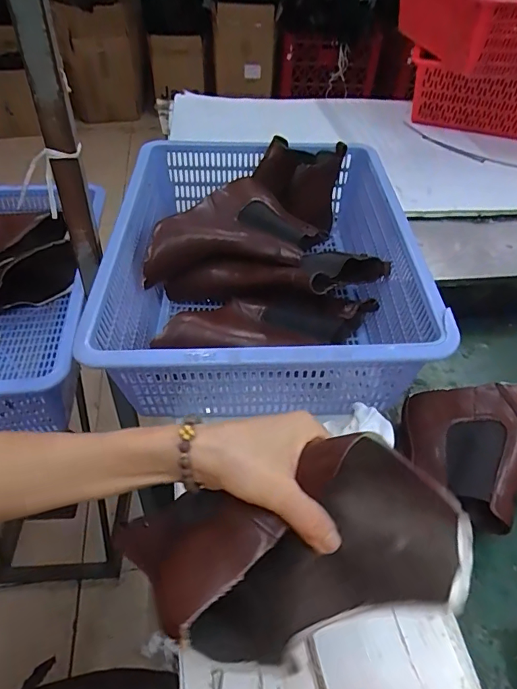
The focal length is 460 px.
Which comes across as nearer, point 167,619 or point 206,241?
point 167,619

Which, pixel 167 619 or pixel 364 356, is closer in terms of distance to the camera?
pixel 167 619

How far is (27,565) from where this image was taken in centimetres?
111.4

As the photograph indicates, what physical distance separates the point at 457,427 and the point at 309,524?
11.55 inches

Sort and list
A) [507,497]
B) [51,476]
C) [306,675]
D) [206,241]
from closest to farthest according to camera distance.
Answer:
[51,476] < [306,675] < [507,497] < [206,241]

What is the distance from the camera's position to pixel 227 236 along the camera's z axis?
62.9 centimetres

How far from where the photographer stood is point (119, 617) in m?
1.065

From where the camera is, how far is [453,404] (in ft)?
1.802

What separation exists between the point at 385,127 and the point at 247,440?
1106mm

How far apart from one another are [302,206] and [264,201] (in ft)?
0.284

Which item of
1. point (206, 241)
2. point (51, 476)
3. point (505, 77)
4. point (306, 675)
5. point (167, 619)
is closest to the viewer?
point (167, 619)

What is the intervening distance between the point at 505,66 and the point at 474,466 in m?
0.967

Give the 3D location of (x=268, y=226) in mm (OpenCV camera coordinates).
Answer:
(14, -171, 667)

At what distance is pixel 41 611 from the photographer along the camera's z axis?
107.3 centimetres

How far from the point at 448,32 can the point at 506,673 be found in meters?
1.163

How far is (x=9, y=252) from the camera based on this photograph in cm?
75.5

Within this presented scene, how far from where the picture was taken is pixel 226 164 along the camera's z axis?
2.488 feet

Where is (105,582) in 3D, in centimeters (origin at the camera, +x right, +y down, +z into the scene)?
(-37.1, 57.9, 112.1)

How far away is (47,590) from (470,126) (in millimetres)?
1539

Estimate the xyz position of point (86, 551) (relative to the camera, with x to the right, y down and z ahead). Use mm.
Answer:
(-425, 512, 1138)

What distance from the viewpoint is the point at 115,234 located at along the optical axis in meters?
0.550

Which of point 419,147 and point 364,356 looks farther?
point 419,147

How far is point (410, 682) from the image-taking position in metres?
0.381
